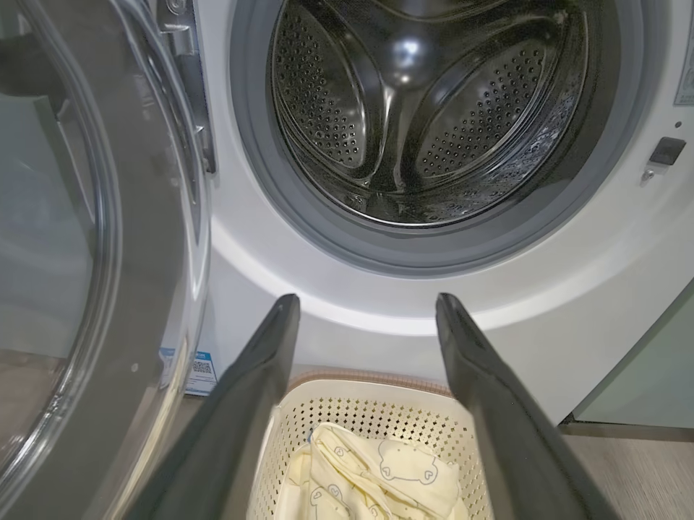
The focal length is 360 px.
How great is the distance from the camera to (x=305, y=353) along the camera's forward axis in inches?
18.22

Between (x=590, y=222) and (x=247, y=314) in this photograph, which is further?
(x=247, y=314)

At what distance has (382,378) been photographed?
47.6 centimetres

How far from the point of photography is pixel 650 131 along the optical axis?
26.3cm

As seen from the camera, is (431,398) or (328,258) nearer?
(328,258)

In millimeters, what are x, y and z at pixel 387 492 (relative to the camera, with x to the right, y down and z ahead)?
(47, 267, 403)

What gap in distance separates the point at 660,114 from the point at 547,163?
0.097 m

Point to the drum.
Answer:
(407,58)

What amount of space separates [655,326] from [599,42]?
12.50 inches

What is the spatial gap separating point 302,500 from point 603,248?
450 millimetres

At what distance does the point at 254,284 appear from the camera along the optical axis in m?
0.393

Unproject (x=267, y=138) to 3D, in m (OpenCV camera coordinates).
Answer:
(-0.069, -0.106, 0.308)

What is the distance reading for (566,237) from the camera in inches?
13.24

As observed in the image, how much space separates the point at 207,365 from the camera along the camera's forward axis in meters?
0.508

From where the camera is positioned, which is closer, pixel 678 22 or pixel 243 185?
pixel 678 22

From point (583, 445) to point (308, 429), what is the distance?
463mm

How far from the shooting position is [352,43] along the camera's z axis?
55.6 centimetres

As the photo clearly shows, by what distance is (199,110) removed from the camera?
29.6 cm
